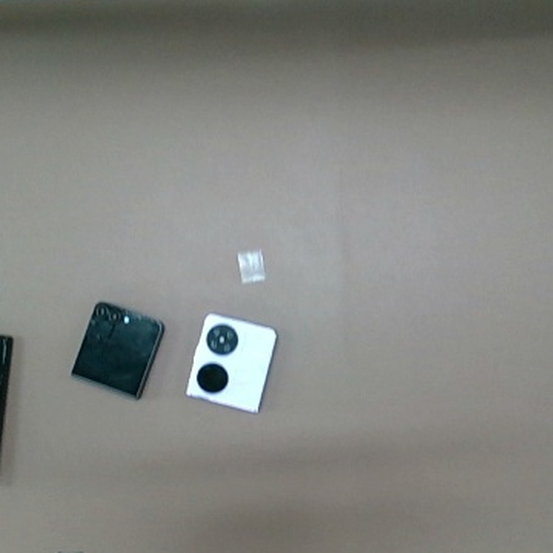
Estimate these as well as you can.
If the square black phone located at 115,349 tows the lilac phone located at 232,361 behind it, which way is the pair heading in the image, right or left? left
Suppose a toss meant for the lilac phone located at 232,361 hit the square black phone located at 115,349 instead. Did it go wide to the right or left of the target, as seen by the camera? left
